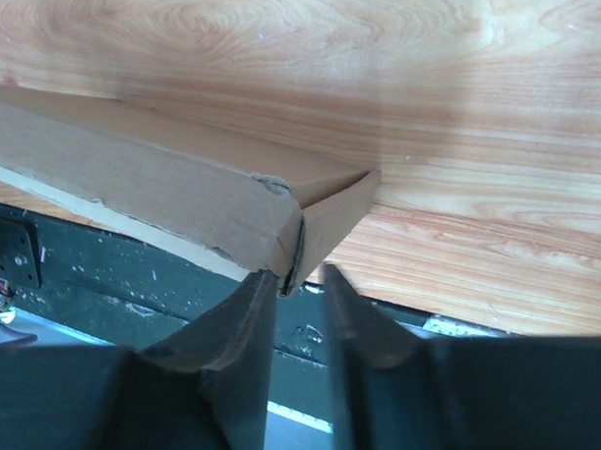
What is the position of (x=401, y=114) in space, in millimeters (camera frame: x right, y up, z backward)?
(58, 63, -240)

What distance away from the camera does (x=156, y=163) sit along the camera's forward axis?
15.4 centimetres

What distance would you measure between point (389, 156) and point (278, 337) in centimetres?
16.4

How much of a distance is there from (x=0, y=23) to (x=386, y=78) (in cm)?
31.2

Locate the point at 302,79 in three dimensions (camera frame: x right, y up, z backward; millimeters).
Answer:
(1, 89, -255)

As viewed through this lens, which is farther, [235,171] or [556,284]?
[556,284]

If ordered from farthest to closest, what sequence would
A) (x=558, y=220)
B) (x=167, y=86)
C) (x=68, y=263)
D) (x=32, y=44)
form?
(x=68, y=263) > (x=32, y=44) > (x=167, y=86) > (x=558, y=220)

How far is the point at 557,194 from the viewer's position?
0.734 ft

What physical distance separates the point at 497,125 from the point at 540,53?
0.039m

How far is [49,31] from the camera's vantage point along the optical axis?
317 mm

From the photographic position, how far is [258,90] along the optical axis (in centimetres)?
26.8

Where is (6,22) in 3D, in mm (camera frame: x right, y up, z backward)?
(-233, 161, -330)

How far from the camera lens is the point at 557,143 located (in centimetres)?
21.6

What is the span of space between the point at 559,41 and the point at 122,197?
0.211 meters

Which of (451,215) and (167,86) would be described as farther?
(167,86)

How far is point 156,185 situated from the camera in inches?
5.91

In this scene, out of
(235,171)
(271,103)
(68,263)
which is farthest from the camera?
(68,263)

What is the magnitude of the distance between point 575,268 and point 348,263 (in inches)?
5.19

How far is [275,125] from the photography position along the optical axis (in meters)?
0.272

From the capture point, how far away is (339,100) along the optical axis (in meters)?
0.251

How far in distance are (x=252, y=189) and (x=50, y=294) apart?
0.372 metres

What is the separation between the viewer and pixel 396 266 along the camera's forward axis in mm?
274

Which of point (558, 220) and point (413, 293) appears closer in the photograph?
point (558, 220)
